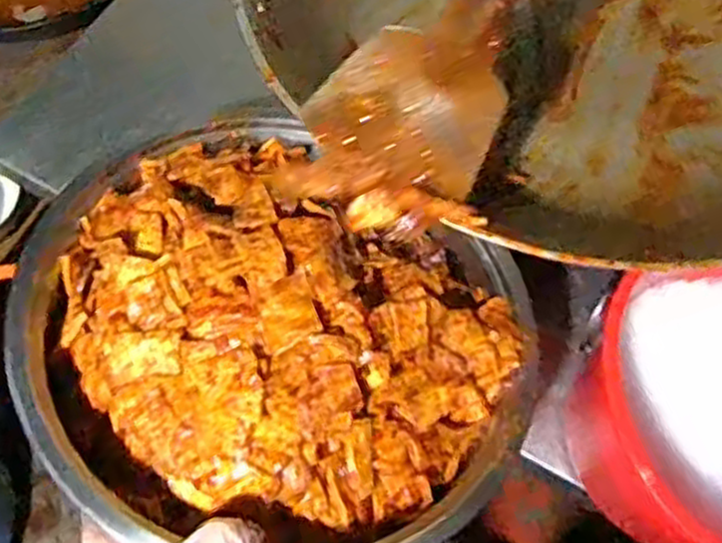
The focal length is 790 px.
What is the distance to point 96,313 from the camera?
1.574 feet

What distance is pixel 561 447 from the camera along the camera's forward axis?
2.107ft

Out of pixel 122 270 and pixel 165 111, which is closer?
pixel 122 270

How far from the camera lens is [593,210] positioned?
0.584m

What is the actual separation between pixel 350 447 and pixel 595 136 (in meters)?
0.315

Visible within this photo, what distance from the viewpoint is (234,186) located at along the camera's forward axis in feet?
1.711

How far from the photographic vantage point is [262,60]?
0.475 m

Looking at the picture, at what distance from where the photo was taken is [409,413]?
49.7 cm

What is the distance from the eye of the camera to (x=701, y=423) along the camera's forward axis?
564 millimetres

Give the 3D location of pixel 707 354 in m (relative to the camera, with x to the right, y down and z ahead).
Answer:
(0.245, 0.056, 0.579)

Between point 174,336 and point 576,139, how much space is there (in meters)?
0.346

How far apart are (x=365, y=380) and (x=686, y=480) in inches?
9.53

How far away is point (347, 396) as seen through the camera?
0.447 meters

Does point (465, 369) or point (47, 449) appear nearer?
point (47, 449)

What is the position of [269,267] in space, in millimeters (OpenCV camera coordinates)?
(-53, -4, 449)

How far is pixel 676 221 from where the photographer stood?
0.564m

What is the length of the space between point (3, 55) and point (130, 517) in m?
0.641

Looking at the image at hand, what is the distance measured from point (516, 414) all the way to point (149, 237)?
0.827 ft

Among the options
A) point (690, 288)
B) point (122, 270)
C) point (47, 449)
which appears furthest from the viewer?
point (690, 288)

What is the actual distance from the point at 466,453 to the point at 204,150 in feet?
0.896

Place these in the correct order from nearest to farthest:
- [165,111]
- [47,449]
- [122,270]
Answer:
[47,449], [122,270], [165,111]

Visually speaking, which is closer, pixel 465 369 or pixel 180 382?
pixel 180 382

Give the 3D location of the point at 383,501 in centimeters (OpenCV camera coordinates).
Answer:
(1.3, 13.5, 49.3)
